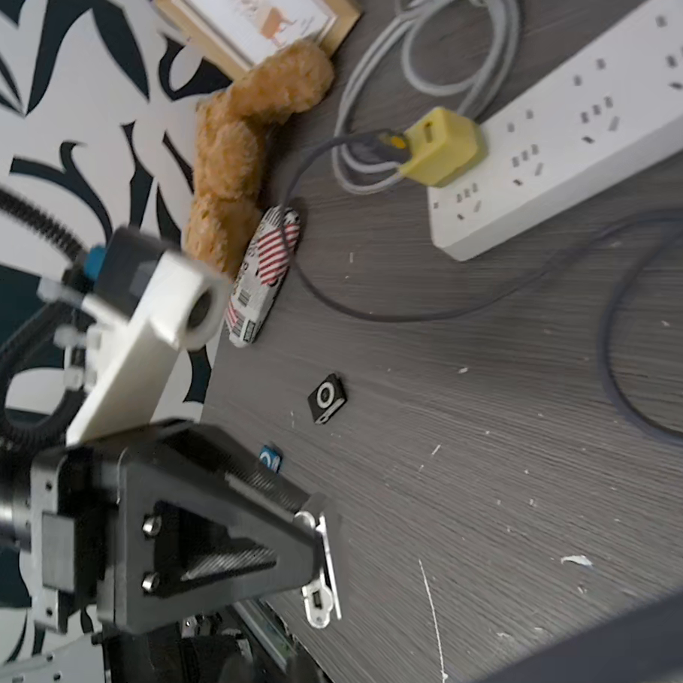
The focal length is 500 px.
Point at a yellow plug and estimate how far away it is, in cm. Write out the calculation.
Pixel: (443, 137)
Opposite edges: (417, 122), (458, 174)
Span in the image = sqrt((458 - 417)**2 + (174 - 122)**2) = 66 px
True span ~ 4.2 cm
Distance from the camera = focal length * true span / span in the image = 500 * 4.2 / 66 = 31.8 cm
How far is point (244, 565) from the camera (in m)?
0.202
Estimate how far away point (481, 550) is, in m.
0.329
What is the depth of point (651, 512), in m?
0.255
